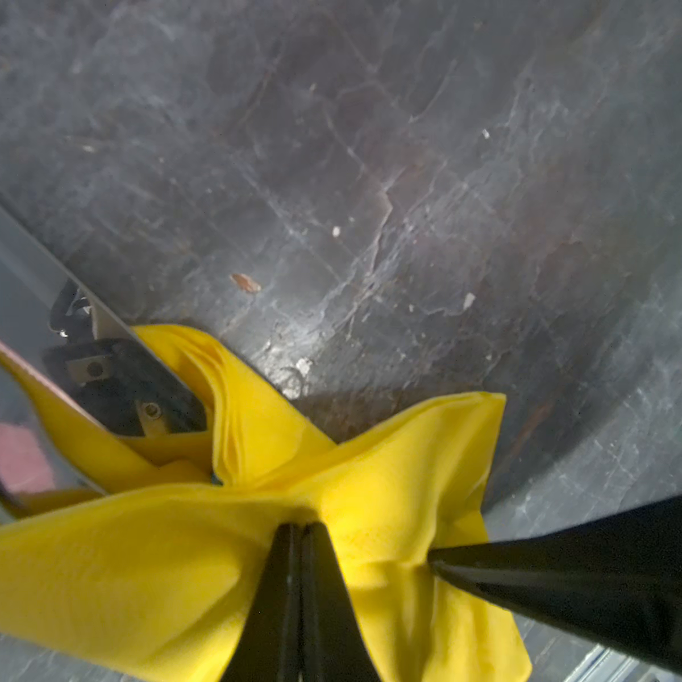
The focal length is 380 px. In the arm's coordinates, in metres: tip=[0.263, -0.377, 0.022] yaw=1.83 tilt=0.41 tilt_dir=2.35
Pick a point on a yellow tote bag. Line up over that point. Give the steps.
Yellow tote bag: pixel (123, 578)
Where the gripper would land: (279, 514)
Gap right in the picture ~ -0.037 m
Gap up in the picture ~ 0.007 m (as if seen from straight overhead; perspective puts the point's pixel below the landing spot)
Picture right, in the arm's axes = (cos(yaw), sin(yaw)) = (cos(1.83), sin(1.83)) = (-0.256, 0.967)
Picture up, in the arm's axes = (-sin(yaw), cos(yaw)) = (-0.967, -0.256)
Move = gap right * picture right + gap up * picture up = -0.037 * (-0.256, 0.967) + 0.007 * (-0.967, -0.256) = (0.003, -0.038) m
Target = tip + move = (0.263, -0.377) + (0.003, -0.038) = (0.266, -0.415) m
Length of the move = sqrt(0.003**2 + (-0.038)**2) = 0.038 m
Lined up before moving (within 0.02 m)? 0.038 >= 0.02, so no
